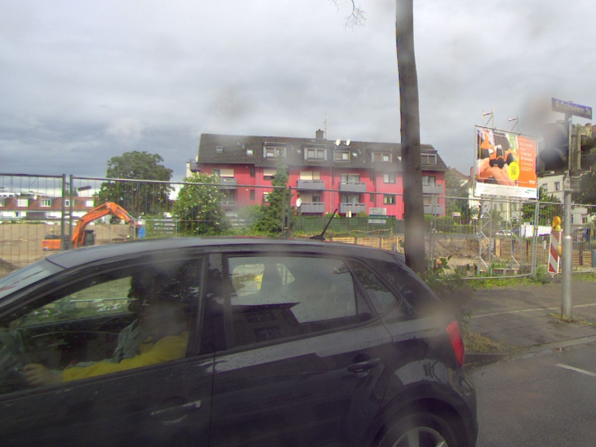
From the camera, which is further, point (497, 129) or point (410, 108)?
point (497, 129)

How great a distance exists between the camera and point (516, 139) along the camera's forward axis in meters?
15.0

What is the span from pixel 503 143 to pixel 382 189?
23.4 feet

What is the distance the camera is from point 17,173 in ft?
23.3

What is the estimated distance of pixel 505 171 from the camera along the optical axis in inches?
580

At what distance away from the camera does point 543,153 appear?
7.50 metres

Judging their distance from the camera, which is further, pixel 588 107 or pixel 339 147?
pixel 339 147

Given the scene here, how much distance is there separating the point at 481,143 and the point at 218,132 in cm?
5616

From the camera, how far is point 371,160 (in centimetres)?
6543

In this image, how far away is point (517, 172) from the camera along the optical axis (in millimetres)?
15060

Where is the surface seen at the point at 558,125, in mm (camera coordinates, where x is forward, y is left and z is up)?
(7099, -4043, 1473)

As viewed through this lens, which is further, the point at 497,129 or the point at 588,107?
the point at 497,129

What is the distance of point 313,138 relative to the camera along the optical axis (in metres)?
68.6

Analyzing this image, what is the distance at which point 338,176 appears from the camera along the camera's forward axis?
214ft

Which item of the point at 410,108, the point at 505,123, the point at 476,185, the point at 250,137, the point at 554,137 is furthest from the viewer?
the point at 250,137

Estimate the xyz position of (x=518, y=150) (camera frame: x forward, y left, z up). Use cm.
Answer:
(1507, -722, 231)

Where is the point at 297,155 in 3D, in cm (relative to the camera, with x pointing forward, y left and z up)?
(6341, -6, 856)

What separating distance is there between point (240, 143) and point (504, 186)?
2092 inches

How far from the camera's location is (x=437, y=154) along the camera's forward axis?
6858 centimetres

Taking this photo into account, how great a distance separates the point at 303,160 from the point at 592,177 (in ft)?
110

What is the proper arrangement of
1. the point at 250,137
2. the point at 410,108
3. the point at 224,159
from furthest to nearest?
the point at 250,137 > the point at 224,159 > the point at 410,108

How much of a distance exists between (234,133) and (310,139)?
437 inches

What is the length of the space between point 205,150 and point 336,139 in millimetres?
18639
